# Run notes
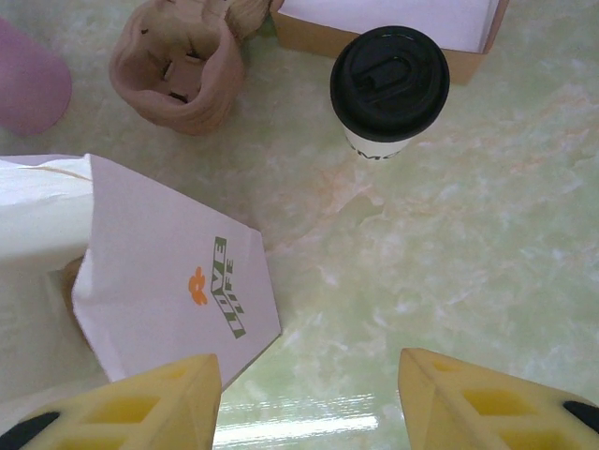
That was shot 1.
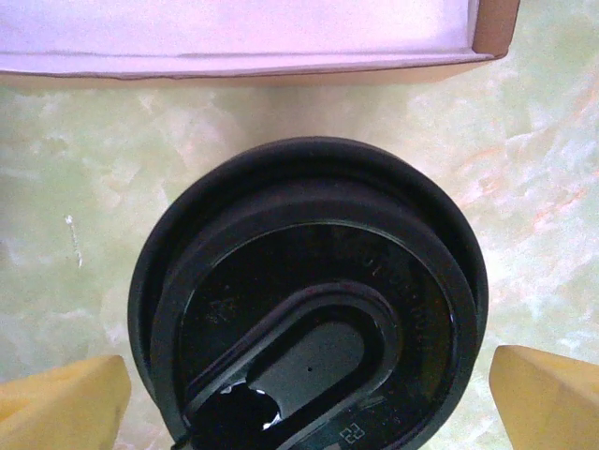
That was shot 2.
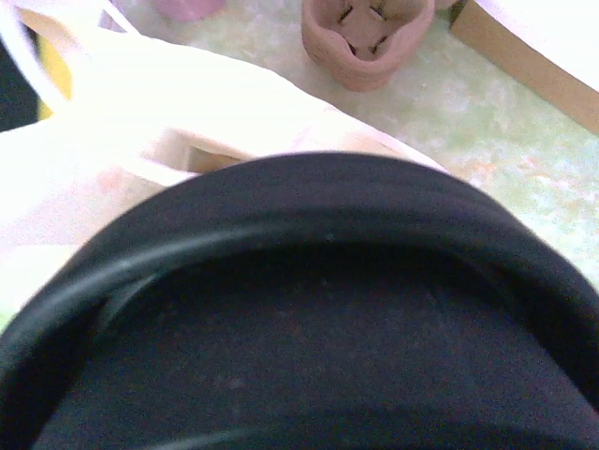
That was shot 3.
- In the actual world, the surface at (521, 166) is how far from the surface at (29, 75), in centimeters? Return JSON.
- {"answer_cm": 43.1}
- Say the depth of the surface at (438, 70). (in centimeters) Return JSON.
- {"answer_cm": 40.4}
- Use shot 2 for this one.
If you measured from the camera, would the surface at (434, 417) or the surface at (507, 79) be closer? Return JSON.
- {"answer": "surface at (434, 417)"}
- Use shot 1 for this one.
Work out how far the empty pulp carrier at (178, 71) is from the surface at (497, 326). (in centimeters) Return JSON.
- {"answer_cm": 40.4}
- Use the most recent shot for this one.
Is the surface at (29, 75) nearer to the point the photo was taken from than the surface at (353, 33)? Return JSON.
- {"answer": true}
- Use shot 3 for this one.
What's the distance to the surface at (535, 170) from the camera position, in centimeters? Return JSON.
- {"answer_cm": 39.6}
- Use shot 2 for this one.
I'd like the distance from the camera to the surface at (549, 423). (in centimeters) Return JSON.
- {"answer_cm": 7.3}
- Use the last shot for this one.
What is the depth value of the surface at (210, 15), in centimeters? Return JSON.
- {"answer_cm": 42.0}
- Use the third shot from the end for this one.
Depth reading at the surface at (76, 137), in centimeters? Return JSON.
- {"answer_cm": 42.4}
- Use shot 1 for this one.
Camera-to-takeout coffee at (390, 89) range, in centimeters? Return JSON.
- {"answer_cm": 26.0}
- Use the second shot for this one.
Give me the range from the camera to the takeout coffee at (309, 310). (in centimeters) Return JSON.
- {"answer_cm": 7.2}
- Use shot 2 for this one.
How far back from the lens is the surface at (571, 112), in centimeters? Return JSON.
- {"answer_cm": 19.4}
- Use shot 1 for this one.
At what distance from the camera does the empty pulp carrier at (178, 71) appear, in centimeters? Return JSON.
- {"answer_cm": 36.5}
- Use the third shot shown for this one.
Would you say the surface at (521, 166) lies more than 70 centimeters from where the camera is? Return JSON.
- {"answer": false}
